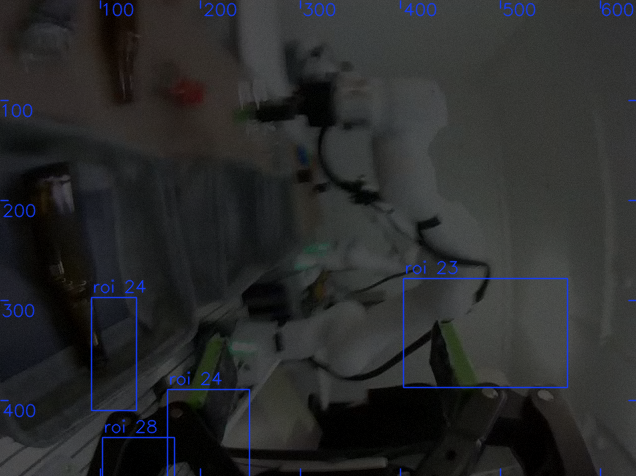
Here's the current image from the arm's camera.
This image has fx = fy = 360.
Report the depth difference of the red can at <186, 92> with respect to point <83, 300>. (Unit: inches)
10.6
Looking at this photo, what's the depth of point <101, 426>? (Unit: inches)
17.8
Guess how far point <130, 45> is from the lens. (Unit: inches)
14.8
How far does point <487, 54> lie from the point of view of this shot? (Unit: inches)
115.7
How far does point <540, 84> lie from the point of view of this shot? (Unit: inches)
90.1
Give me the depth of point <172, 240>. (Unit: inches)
16.1
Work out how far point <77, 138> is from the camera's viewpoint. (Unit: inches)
11.0
